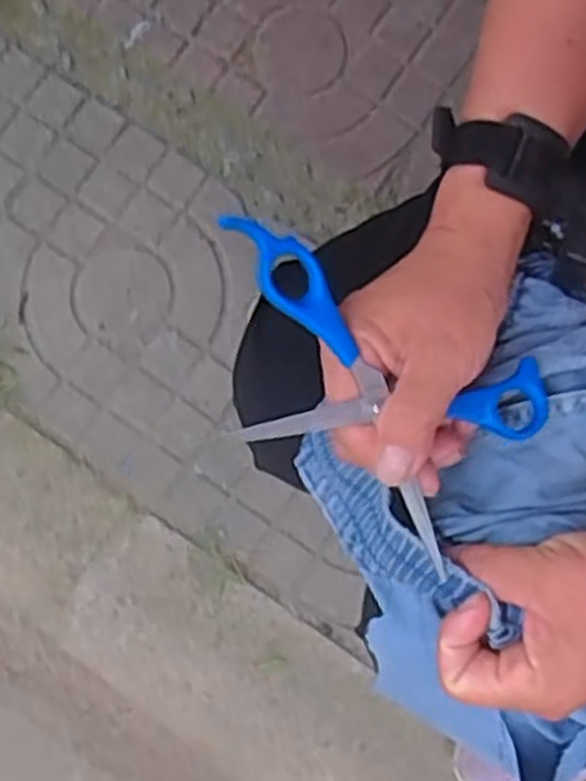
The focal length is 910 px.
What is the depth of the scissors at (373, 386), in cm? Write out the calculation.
Edges: (218, 219), (543, 427)
True span across the view ≈ 16.0 cm
Span in the image = √((543 − 218)² + (427 − 219)²) = 386 px
Depth = focal length × true span ÷ span in the image = 910 × 16.0 ÷ 386 = 37.7 cm
